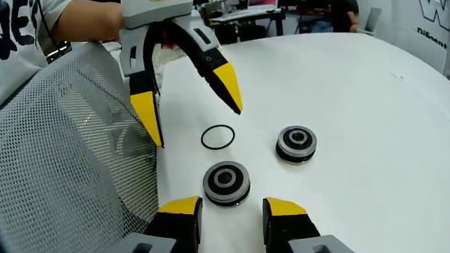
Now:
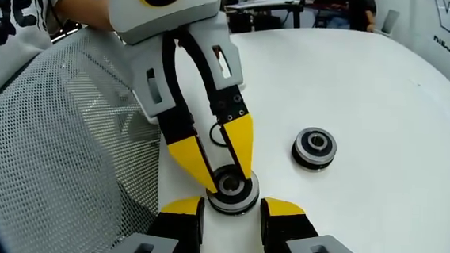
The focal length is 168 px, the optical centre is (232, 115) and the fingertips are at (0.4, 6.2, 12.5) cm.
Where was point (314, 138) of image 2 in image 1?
[295, 134]
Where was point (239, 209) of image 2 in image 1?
[233, 199]
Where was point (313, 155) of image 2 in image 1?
[295, 149]
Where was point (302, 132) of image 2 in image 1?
[283, 131]
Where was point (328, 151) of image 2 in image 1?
[309, 144]
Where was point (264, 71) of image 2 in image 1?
[248, 78]
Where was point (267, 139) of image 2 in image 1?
[252, 139]
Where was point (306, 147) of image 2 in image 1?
[288, 142]
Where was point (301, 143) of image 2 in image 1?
[283, 139]
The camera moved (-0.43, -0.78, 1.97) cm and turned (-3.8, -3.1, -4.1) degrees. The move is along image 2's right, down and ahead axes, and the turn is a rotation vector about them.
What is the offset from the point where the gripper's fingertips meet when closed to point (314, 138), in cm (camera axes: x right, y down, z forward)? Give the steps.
Match in image 1: (295, 134)
Lens distortion: too large to triangulate
Estimated depth ≈ 14.4 cm
Right of the camera ≈ 7.7 cm
Down from the camera ≈ 2.2 cm
From the fingertips = (right, down, depth) − fingertips = (7.7, 2.2, 14.4) − (0.4, 6.2, 12.5) = (7.3, -4.0, 1.9) cm
If I closed now, would that point be between the fingertips? no
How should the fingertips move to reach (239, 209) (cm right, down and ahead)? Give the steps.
Match in image 1: (233, 199)
Lens distortion: too large to triangulate
Estimated depth ≈ 10.9 cm
Right of the camera ≈ 0.5 cm
Down from the camera ≈ 6.8 cm
From the fingertips = (right, down, depth) − fingertips = (0.5, 6.8, 10.9) − (0.4, 6.2, 12.5) = (0.1, 0.6, -1.6) cm
If I closed now, would that point be between the fingertips? yes
